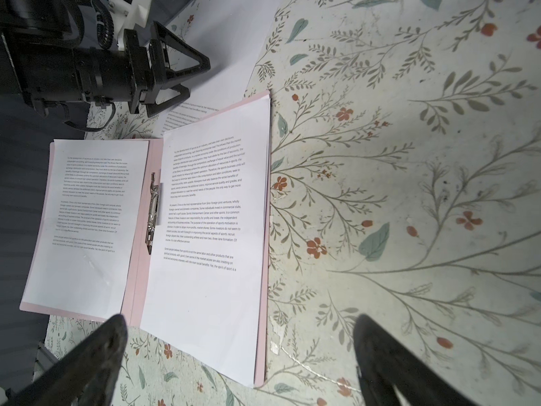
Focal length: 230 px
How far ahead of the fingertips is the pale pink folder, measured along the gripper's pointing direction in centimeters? 24cm
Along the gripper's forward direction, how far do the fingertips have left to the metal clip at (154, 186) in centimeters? 29cm
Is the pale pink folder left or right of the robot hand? left
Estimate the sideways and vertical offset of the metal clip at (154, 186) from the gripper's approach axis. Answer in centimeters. left 14cm, down 7cm
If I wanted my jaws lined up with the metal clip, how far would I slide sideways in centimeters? left 14cm
